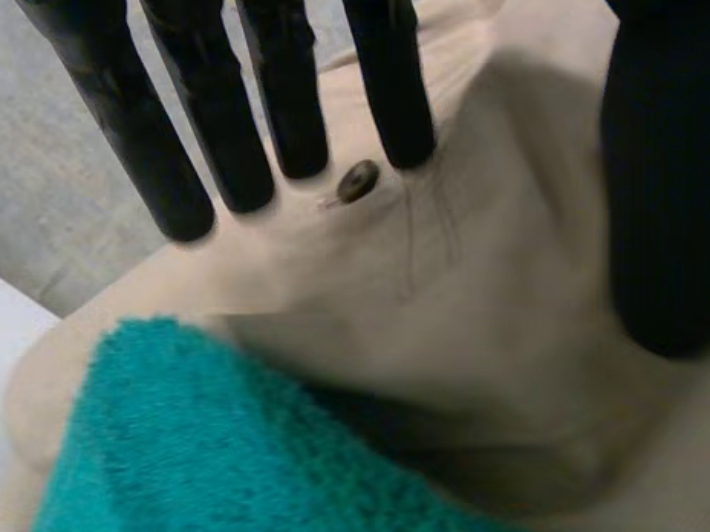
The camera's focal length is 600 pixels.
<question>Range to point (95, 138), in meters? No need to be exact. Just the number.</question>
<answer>0.49</answer>
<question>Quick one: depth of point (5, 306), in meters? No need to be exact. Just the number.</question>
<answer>0.46</answer>
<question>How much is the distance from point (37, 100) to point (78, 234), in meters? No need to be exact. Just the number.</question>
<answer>0.11</answer>
